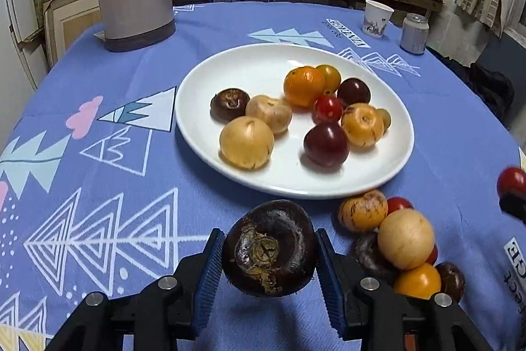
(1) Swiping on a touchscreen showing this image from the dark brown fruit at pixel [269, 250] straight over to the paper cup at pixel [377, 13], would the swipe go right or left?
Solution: right
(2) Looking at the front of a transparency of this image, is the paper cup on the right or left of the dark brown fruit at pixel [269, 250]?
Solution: right
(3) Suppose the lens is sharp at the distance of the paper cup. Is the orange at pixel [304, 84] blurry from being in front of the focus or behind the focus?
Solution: in front of the focus
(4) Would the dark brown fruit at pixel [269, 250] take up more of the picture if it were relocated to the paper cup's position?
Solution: no
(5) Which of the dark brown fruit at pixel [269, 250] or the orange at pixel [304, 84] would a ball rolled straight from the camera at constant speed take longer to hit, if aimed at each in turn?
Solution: the orange
